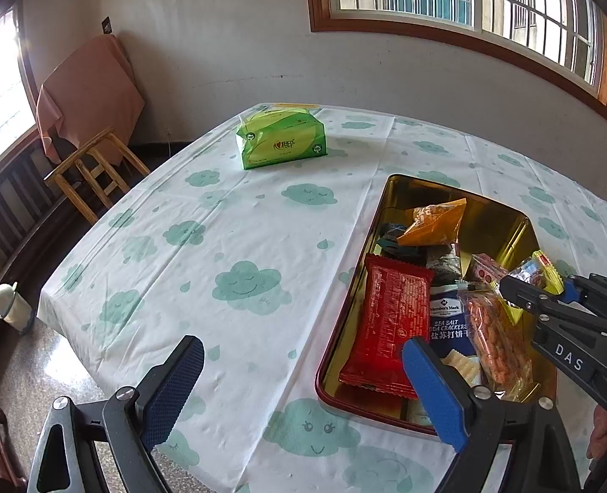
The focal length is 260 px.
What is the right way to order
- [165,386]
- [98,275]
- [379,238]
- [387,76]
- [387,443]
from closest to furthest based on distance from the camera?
1. [165,386]
2. [387,443]
3. [379,238]
4. [98,275]
5. [387,76]

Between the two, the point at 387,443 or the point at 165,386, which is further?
the point at 387,443

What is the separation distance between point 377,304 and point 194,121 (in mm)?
1907

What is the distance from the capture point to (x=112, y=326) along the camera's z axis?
0.708 ft

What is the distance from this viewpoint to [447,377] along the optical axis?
0.237 ft

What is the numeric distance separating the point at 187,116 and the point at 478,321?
6.607 ft

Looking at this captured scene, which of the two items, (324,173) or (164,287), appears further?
(324,173)

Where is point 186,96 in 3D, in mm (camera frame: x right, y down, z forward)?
(-808, -1067, 1482)

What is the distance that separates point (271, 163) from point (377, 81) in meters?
0.971

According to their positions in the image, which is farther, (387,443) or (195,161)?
(195,161)

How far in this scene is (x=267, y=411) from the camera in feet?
0.529

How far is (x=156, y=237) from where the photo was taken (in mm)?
305

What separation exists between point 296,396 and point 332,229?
176mm

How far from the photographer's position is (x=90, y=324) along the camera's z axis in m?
0.217

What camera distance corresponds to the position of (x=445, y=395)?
66 millimetres

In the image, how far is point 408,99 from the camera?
99.7 centimetres

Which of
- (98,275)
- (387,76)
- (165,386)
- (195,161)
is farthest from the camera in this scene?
(387,76)

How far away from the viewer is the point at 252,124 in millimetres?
376

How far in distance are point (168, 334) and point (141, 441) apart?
0.185 m

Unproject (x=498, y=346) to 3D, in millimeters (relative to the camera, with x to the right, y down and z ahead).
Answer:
(133, 65, 131)

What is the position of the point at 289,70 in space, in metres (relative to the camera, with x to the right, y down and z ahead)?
(-0.070, -0.924, 1.135)

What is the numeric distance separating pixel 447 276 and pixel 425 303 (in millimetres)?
45

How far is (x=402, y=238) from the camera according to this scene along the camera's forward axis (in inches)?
8.31
